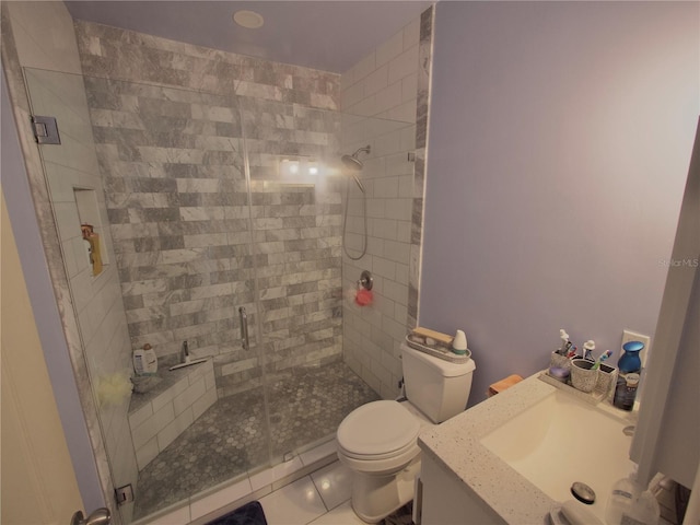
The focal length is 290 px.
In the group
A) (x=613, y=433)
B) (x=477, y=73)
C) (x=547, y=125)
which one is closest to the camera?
(x=613, y=433)

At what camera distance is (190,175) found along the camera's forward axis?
2023 millimetres

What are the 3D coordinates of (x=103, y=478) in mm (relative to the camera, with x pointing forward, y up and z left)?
(1257, -935, 1067)

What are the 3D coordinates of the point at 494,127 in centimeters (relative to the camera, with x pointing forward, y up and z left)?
(138, 64, -69)

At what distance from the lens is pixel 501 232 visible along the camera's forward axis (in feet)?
4.62

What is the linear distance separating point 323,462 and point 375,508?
0.45m

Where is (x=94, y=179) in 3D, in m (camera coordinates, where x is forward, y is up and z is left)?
(1.67, 0.47, 1.47)

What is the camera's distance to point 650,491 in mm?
619

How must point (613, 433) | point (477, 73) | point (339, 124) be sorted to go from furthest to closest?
1. point (339, 124)
2. point (477, 73)
3. point (613, 433)

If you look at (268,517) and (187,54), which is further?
(187,54)

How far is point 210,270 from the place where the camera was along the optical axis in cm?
218

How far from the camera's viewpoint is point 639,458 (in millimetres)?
537

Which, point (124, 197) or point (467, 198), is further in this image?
point (124, 197)

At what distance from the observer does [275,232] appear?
91.0 inches

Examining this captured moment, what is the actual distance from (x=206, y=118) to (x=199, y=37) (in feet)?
1.53

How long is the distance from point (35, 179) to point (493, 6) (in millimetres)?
1960

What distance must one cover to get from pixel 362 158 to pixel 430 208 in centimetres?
75

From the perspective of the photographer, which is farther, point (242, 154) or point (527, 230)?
point (242, 154)

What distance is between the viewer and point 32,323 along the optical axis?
1.75 ft

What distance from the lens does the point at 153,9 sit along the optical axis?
1.57 m

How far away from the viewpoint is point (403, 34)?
1.76 meters

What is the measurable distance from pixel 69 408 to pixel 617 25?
2416 millimetres

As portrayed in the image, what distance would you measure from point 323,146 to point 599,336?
82.2 inches
